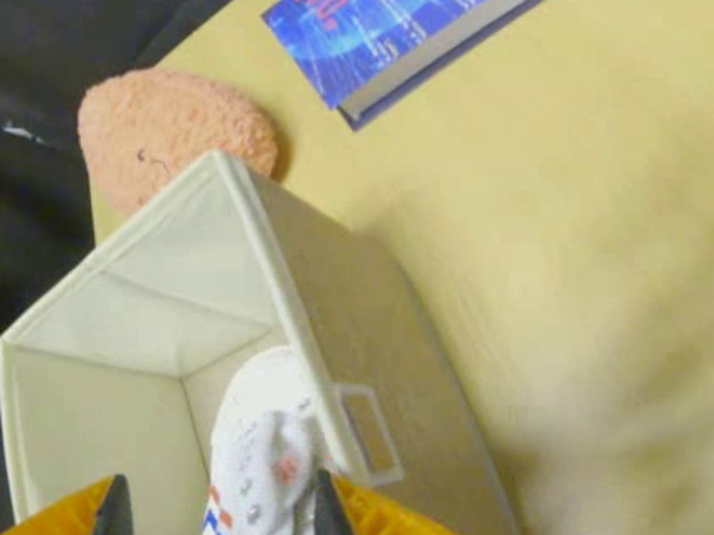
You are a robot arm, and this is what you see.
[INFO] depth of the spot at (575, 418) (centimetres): 27.7
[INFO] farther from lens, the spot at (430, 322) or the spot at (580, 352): spot at (430, 322)
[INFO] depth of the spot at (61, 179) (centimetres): 64.8
